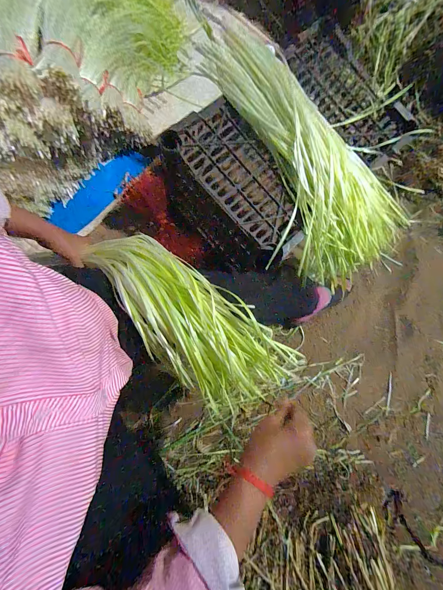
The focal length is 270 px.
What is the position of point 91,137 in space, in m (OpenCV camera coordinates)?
(-0.315, -0.383, 0.650)

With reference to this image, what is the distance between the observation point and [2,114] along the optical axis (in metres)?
0.525

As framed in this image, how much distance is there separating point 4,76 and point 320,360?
0.947 meters

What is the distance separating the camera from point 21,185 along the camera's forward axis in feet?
2.106

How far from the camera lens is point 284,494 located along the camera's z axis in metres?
0.590

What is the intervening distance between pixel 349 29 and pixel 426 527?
147.0cm

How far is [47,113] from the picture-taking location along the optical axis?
0.551 metres

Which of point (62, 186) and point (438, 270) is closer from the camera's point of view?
point (62, 186)

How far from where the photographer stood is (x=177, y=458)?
0.682m

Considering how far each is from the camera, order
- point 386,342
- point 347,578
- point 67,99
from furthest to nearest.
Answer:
point 386,342
point 67,99
point 347,578

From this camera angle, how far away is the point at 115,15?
0.628 m

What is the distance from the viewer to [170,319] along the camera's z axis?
43.0cm

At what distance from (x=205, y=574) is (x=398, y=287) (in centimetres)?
86.1

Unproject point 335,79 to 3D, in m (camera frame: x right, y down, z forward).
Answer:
(0.256, -0.485, 0.603)

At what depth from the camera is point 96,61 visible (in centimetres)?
59.2

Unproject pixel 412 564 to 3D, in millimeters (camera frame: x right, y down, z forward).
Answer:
(496, 700, 697)

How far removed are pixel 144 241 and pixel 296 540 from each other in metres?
0.646

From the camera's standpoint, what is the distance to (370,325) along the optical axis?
808 millimetres

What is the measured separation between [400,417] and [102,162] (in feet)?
3.673

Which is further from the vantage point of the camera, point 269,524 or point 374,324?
point 374,324

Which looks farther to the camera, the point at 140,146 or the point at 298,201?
the point at 140,146

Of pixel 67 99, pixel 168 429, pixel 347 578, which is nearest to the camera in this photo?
pixel 347 578

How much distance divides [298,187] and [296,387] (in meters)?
0.521
